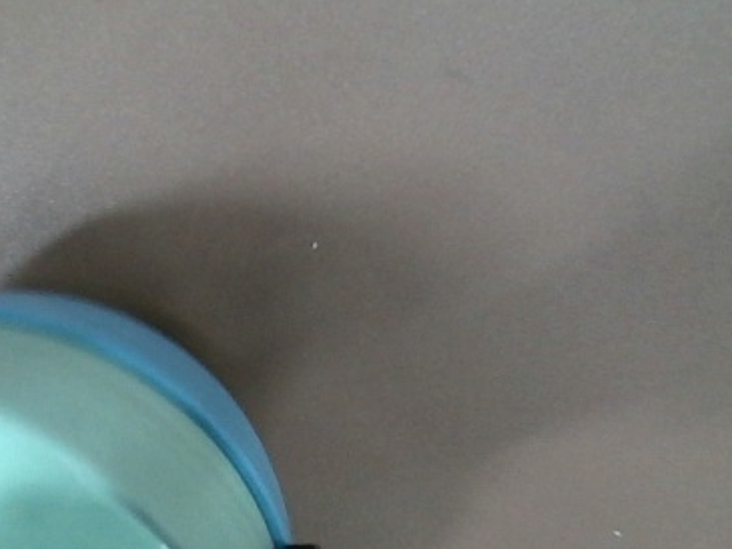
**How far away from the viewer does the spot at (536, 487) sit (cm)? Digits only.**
21.3

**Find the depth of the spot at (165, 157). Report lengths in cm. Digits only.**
19.3

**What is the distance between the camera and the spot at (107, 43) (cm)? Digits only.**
18.5

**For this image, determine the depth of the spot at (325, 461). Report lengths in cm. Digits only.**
21.4

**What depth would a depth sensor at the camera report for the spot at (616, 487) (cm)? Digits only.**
21.2

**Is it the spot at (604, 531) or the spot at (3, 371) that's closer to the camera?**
spot at (3, 371)

